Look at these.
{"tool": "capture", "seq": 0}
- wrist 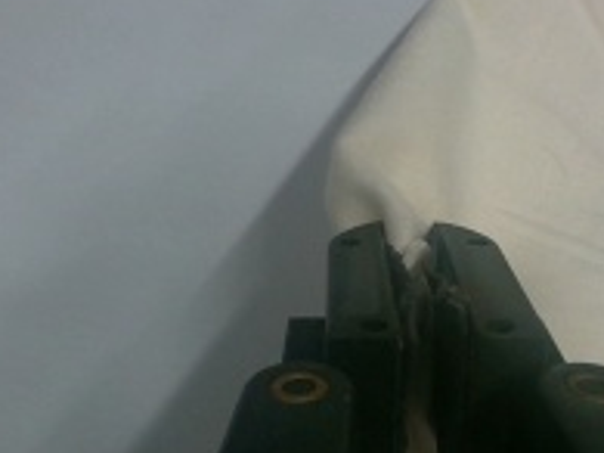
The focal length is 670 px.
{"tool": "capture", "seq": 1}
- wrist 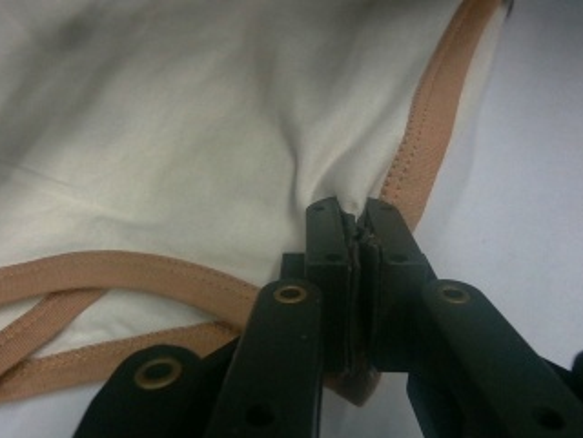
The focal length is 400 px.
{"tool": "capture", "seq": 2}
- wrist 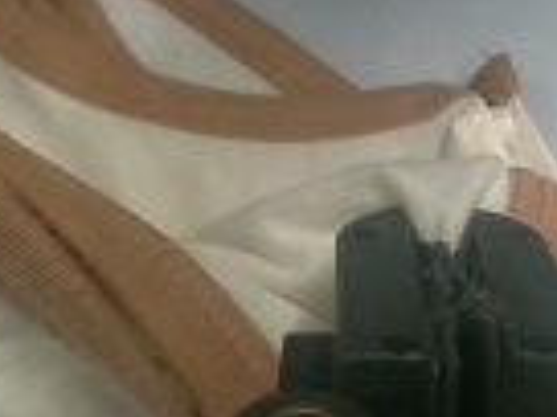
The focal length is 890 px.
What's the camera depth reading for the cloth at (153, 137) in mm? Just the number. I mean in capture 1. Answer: 137
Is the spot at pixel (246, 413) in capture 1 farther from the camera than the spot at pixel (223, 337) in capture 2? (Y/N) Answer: N
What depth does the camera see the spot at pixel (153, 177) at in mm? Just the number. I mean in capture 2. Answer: 194
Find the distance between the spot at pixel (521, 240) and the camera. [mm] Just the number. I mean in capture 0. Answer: 143
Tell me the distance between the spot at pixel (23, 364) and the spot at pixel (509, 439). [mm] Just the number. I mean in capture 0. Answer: 98
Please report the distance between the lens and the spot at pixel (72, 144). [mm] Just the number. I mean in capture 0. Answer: 158
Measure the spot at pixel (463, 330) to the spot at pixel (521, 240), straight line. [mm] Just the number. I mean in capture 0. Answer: 68
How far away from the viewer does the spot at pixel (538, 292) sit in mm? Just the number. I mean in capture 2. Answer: 89
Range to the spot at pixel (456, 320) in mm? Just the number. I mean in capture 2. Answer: 89
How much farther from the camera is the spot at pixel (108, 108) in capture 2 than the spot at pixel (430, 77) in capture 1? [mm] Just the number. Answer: 75
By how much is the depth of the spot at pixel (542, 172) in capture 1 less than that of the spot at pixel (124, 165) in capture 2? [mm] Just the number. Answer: 78
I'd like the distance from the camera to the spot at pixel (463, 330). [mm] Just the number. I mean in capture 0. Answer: 81
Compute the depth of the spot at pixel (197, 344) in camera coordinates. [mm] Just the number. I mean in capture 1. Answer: 97
